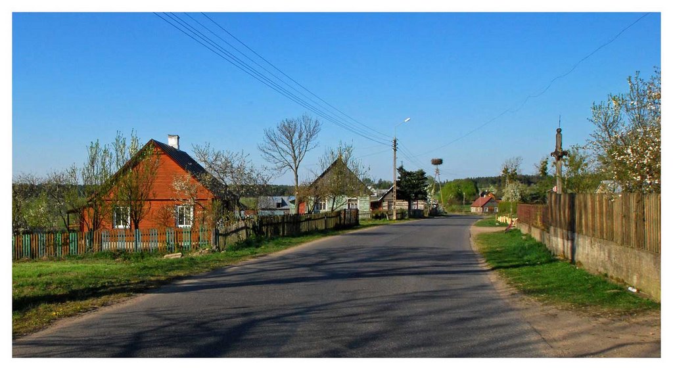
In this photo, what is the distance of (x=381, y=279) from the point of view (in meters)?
12.2

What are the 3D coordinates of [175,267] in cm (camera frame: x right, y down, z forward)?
(-415, 212, 1449)

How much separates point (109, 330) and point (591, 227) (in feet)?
33.9

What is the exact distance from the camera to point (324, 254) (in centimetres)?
1847

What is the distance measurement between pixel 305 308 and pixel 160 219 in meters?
22.0

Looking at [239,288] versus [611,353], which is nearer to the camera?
[611,353]

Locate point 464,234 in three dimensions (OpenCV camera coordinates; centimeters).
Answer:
(724, 279, 3180)

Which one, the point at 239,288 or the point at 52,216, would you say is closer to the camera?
the point at 239,288

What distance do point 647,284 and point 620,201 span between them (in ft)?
6.60

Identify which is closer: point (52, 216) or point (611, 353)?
point (611, 353)

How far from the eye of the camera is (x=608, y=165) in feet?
44.9

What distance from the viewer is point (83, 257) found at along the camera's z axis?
20.2 m

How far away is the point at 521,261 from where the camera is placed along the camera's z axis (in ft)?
53.0

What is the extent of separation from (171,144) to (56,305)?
95.1 feet

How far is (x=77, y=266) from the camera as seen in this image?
16375mm

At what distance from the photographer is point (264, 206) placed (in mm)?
37219

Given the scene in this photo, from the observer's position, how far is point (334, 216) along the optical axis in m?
38.7

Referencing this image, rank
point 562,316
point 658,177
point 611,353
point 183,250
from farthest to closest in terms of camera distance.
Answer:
1. point 183,250
2. point 658,177
3. point 562,316
4. point 611,353

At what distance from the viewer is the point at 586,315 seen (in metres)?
8.24

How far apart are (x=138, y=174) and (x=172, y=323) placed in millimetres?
17196

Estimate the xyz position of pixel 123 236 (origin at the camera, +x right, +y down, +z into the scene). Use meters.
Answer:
(-7.95, 1.94, 20.95)

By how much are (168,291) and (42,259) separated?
41.3 ft

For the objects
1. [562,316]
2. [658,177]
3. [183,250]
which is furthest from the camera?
[183,250]
